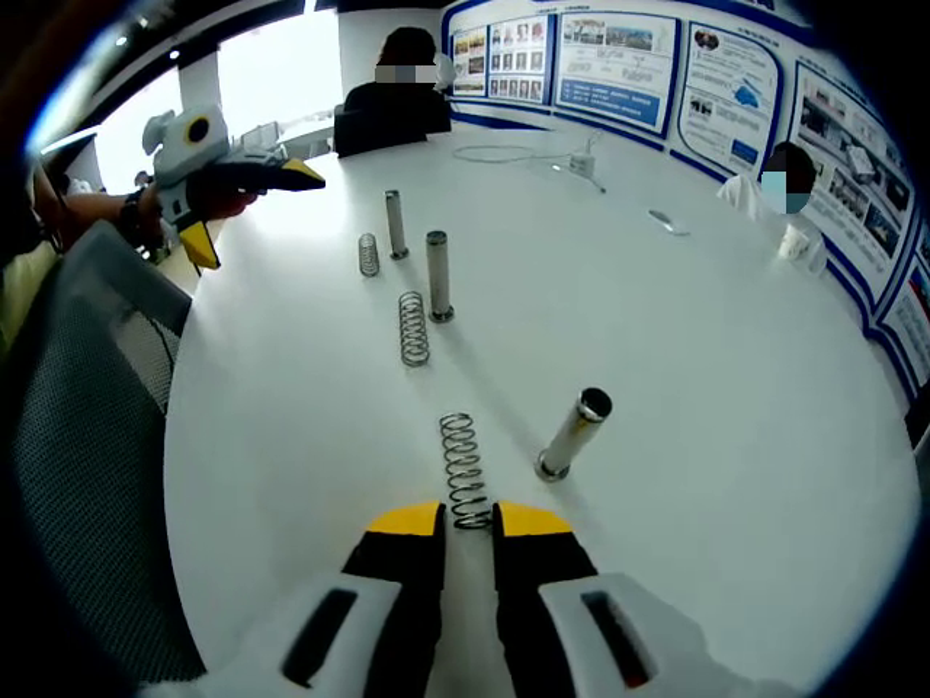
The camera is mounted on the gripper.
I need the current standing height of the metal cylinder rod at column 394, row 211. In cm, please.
about 5.5 centimetres
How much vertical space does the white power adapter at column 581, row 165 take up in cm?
about 3.9 centimetres
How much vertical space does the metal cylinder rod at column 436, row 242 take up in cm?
about 5.8 centimetres
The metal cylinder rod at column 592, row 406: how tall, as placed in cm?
about 5.8 centimetres
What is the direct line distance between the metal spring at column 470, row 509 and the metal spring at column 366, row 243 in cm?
about 23.7 centimetres
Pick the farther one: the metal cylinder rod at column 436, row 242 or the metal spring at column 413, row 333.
the metal spring
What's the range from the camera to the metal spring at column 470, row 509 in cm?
about 12.1 centimetres
